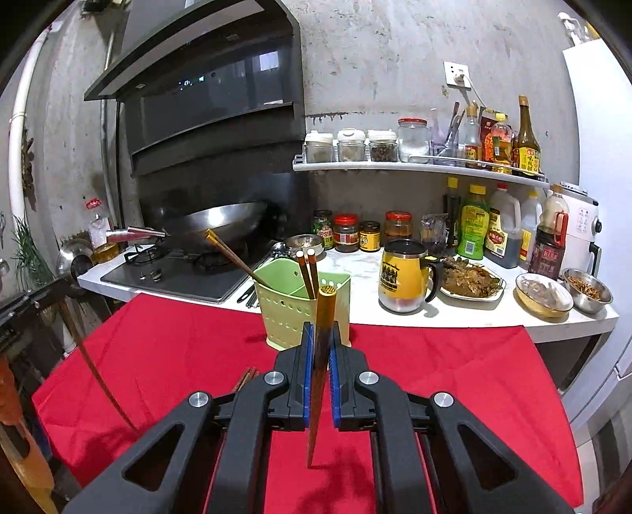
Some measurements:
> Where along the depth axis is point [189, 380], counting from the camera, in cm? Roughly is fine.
Depth: 33 cm.
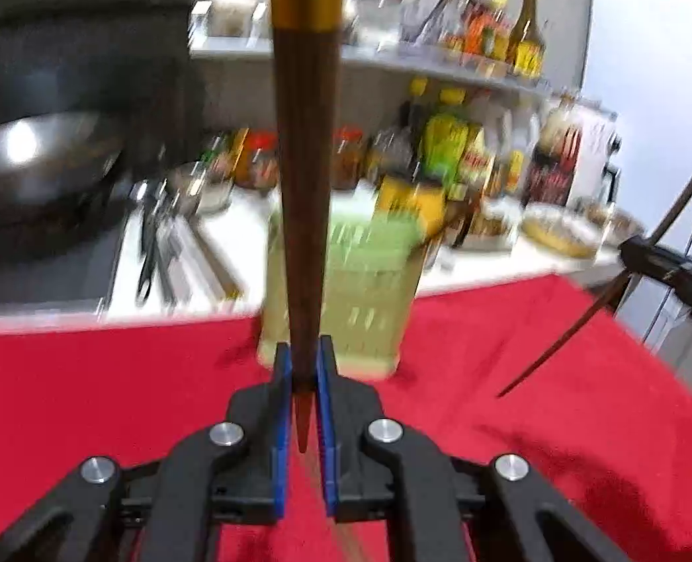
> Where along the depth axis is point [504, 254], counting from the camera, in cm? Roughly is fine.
Depth: 68 cm.
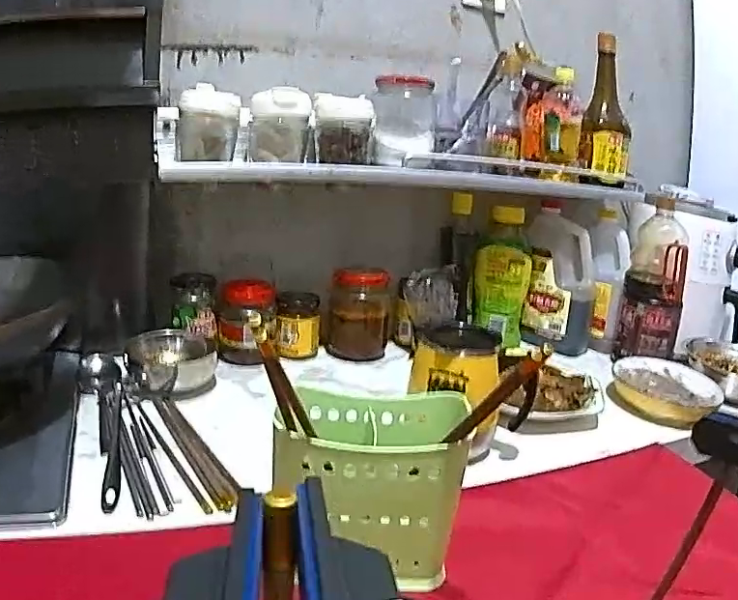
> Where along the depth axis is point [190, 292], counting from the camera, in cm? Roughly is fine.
Depth: 79 cm.
